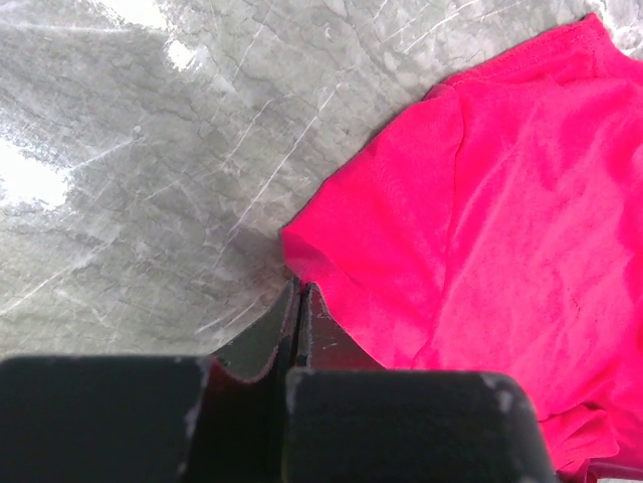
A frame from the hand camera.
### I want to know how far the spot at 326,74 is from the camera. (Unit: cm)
It's about 18.3 cm away.

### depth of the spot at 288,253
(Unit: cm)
Close to 20.9 cm.

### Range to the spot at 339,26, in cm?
Depth: 17.6 cm.

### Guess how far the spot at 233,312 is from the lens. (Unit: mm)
Somewhere near 213 mm.

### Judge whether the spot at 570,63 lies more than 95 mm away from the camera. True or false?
true

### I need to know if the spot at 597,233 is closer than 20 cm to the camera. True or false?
false

